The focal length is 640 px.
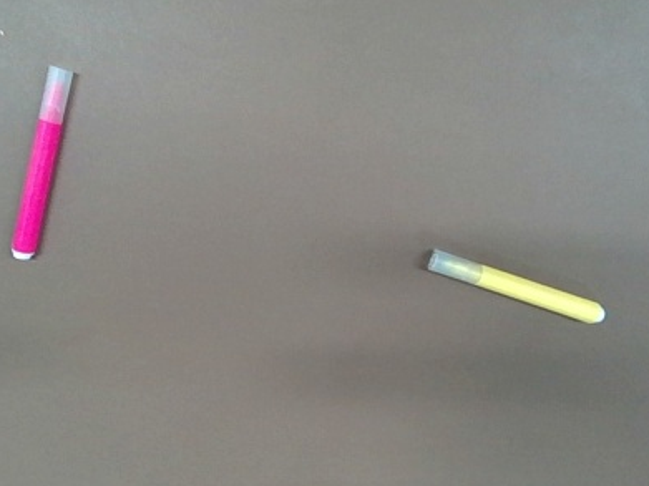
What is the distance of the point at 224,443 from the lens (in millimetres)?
483

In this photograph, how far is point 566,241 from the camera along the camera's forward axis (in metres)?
0.47

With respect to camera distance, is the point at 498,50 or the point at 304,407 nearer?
the point at 498,50

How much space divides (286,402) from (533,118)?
0.27 meters

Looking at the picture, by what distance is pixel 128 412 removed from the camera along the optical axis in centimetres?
47.2

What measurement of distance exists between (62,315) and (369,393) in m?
0.23

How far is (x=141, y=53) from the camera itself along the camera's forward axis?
0.42 m

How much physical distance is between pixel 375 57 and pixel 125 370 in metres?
0.29

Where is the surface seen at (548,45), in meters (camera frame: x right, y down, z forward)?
(0.148, -0.131, 0.445)

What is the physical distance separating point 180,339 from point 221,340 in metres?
0.03

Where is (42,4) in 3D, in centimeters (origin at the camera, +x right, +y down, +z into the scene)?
(-18.4, -15.6, 41.4)

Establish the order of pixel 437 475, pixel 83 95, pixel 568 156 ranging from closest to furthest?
pixel 83 95 → pixel 568 156 → pixel 437 475

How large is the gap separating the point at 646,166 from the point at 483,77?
0.13m

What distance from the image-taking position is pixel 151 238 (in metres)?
0.45

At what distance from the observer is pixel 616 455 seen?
0.51 metres

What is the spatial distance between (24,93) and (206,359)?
0.22 metres

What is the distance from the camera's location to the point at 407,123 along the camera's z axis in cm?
44.7

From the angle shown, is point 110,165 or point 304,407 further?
point 304,407

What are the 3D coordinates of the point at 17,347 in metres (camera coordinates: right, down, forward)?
(-0.227, 0.077, 0.456)

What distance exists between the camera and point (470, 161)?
17.94 inches

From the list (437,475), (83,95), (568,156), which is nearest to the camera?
(83,95)

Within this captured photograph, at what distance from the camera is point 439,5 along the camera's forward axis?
17.10 inches

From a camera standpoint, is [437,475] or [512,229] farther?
[437,475]
